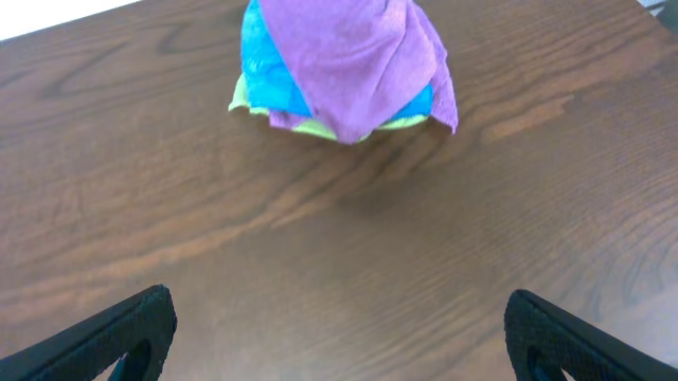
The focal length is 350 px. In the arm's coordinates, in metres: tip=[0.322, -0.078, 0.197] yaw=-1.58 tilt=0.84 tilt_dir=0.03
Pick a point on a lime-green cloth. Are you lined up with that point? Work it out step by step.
Lime-green cloth: at (311, 127)
Spot straight below the gripper: (346, 331)
Error right in the image ≈ -0.034 m
Error up in the image ≈ 0.190 m
Image right, in the arm's axes = (cos(yaw), sin(yaw)) = (cos(-1.58), sin(-1.58)) = (-0.009, -1.000)
Image up, in the arm's axes = (-sin(yaw), cos(yaw)) = (1.000, -0.009)
Move = error right · image right + error up · image up = -0.034 · (-0.009, -1.000) + 0.190 · (1.000, -0.009) = (0.190, 0.032) m
New position = tip + move = (0.322, -0.078) + (0.190, 0.032) = (0.512, -0.046) m
Distance to move = √(0.190² + 0.032²) = 0.193 m
Lined up (within 0.02 m)? 0.193 ≥ 0.02, so no
